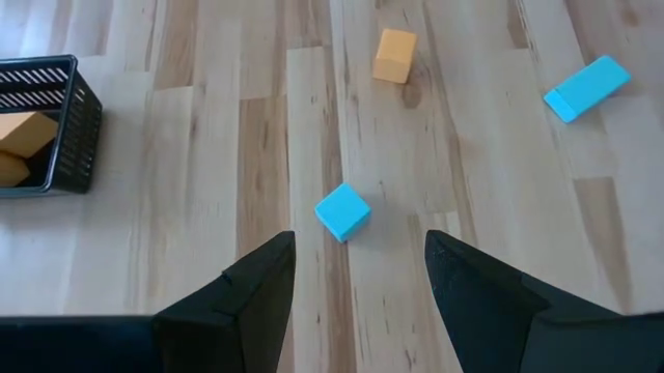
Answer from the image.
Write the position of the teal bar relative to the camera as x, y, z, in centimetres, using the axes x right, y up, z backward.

[20.5, 8.2, -27.0]

